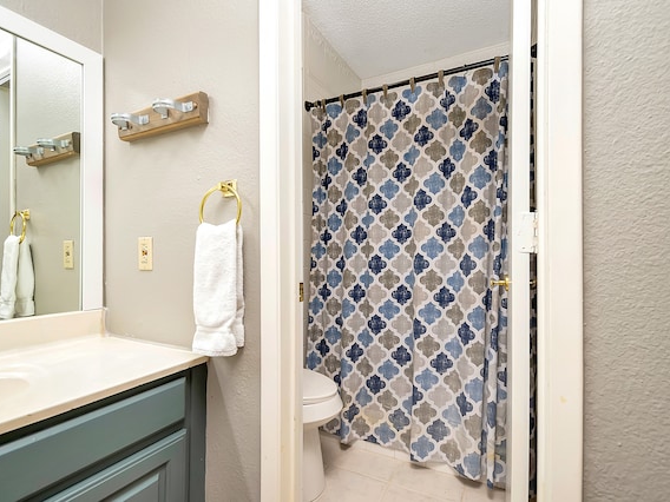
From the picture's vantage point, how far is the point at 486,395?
1557 millimetres

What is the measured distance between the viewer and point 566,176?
23.4 inches

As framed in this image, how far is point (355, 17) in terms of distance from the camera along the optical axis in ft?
5.74

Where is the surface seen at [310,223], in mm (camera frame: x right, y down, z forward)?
(-155, -175, 2016)

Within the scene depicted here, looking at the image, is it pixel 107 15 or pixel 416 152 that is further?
pixel 416 152

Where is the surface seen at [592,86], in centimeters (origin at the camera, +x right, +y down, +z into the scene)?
(47, -30, 59)

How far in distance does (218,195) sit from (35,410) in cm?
66

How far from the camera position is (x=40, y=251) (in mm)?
1144

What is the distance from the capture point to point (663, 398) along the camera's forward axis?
1.76 feet

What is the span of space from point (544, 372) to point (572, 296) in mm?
156

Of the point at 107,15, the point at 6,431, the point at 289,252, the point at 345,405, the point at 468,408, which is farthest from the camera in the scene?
the point at 345,405

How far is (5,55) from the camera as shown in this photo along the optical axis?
1.05 meters

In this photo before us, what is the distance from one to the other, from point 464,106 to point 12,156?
6.27ft

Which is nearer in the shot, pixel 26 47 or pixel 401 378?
pixel 26 47

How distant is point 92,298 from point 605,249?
1567 mm

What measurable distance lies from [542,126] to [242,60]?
0.83 meters

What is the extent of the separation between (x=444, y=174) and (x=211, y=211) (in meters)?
1.23

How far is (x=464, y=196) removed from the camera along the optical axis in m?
1.65

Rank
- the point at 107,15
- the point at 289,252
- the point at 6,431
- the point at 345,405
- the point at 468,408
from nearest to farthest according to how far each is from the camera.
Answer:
the point at 6,431
the point at 289,252
the point at 107,15
the point at 468,408
the point at 345,405

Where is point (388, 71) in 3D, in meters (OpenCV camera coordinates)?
(0.38, -1.28, 2.27)

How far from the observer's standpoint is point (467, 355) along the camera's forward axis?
163cm

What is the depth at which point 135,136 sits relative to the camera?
114 cm
